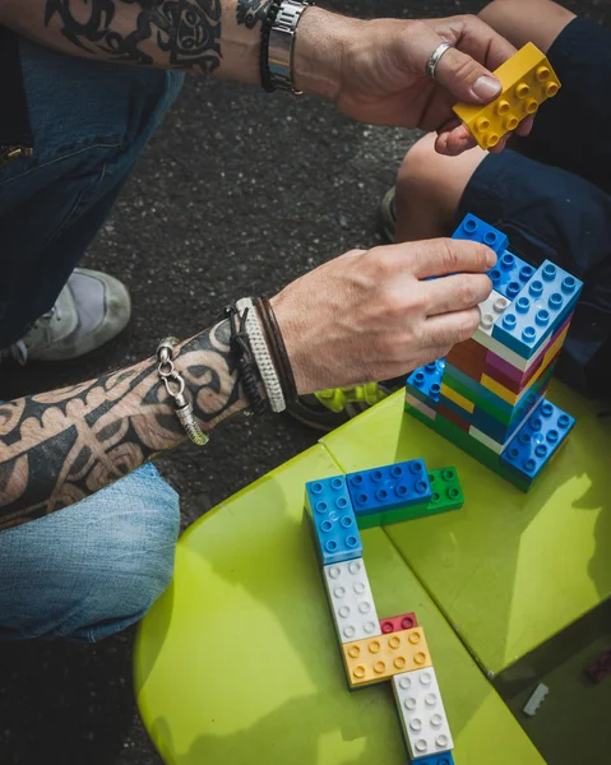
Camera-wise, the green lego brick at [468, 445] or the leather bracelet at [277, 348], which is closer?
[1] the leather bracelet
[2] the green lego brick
1

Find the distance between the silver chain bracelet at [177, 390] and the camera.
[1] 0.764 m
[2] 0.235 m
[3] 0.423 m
1

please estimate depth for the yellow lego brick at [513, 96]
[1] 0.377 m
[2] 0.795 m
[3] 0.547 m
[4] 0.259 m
2

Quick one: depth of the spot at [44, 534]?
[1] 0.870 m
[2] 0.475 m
1

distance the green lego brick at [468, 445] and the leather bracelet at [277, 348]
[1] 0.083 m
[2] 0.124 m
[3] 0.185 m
3

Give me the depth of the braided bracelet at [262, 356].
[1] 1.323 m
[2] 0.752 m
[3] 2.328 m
2

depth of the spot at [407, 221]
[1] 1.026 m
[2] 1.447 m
1

